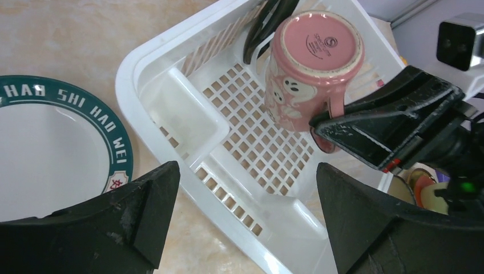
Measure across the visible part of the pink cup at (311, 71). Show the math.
Real size ~ 7.6 cm
Edge pixels: (269, 63), (350, 79)
Size in pixels = sqrt((350 - 269)**2 + (79 - 63)**2) = 83 px
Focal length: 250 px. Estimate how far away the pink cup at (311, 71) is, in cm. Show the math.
Depth = focal length * real size / size in pixels = 250 * 7.6 / 83 = 22.9 cm
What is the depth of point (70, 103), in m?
0.29
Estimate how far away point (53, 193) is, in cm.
27.3
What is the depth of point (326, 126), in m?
0.23
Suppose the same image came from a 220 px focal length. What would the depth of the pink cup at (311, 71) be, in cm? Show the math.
Depth = focal length * real size / size in pixels = 220 * 7.6 / 83 = 20.1 cm
